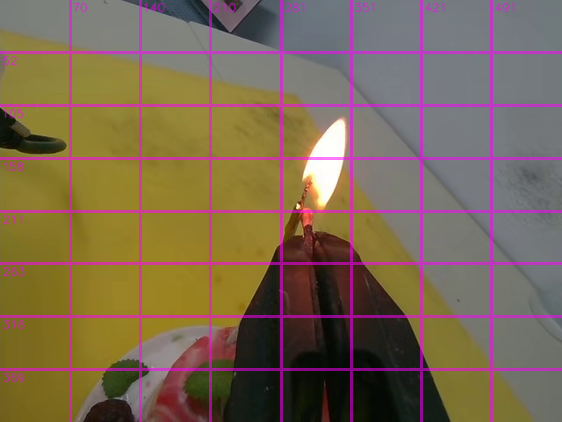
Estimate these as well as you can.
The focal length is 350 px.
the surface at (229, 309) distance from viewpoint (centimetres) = 22.6
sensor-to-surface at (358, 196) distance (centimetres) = 41.6
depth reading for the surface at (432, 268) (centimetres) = 41.4
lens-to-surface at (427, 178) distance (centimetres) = 61.5
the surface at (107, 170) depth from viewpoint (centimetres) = 25.9
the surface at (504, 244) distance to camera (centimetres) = 56.1
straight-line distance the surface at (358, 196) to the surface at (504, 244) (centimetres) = 32.1
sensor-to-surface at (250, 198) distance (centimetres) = 31.8
